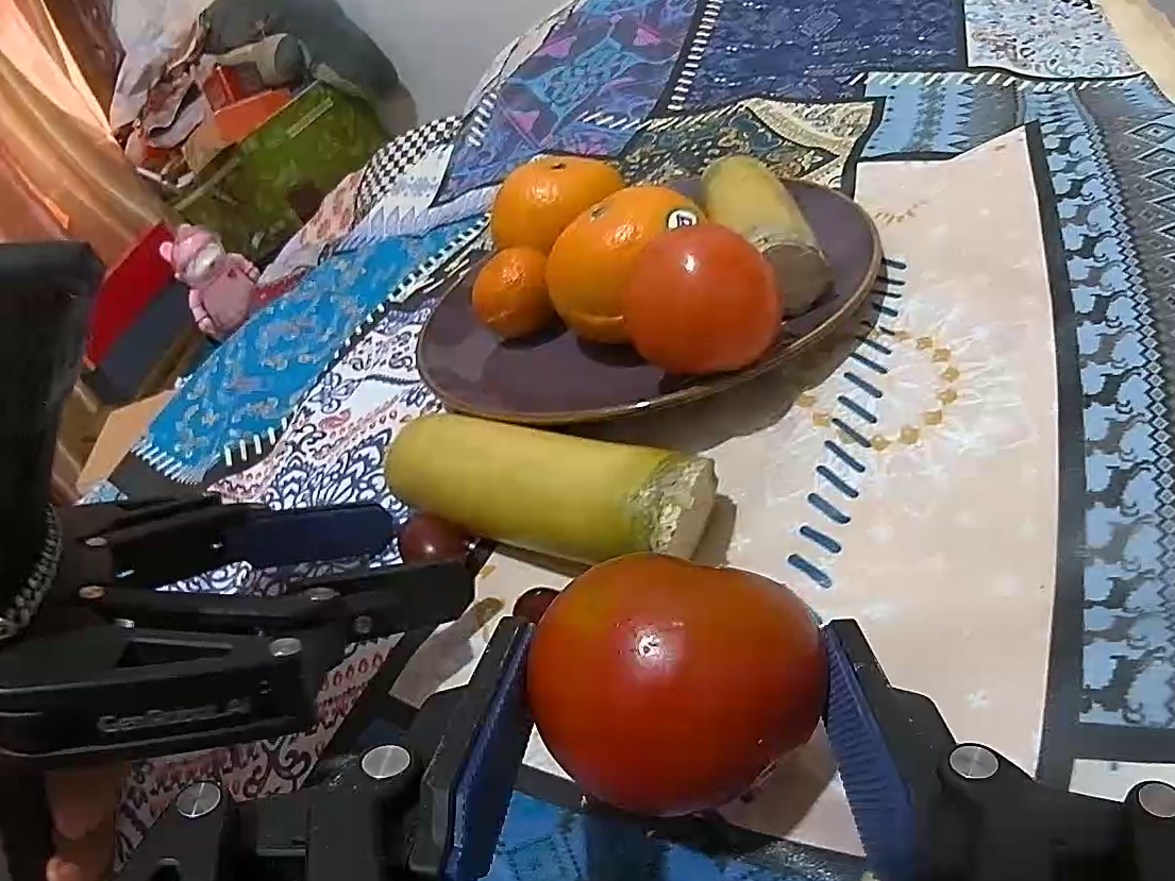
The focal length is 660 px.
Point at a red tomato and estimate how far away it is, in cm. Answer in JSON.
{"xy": [677, 682], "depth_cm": 9.2}
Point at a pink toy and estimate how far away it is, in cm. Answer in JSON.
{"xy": [210, 284], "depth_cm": 82.9}
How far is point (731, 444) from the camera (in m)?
0.203
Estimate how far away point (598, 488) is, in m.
0.170
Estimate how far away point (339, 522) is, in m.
0.199
